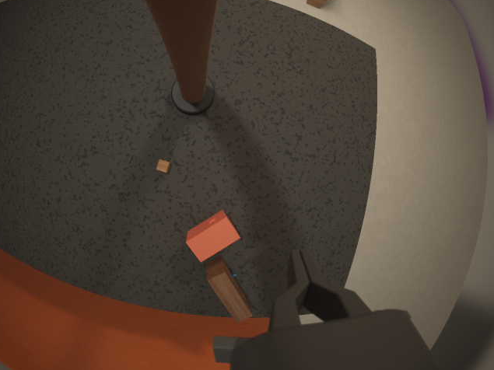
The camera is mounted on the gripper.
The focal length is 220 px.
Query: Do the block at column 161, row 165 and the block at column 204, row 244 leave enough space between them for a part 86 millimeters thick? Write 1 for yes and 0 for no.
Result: 1
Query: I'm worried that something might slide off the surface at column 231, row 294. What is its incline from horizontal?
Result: 0 deg
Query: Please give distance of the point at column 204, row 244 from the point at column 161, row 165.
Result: 168 millimeters
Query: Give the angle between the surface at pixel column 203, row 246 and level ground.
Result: 0 deg
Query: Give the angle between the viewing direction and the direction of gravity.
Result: 13 deg
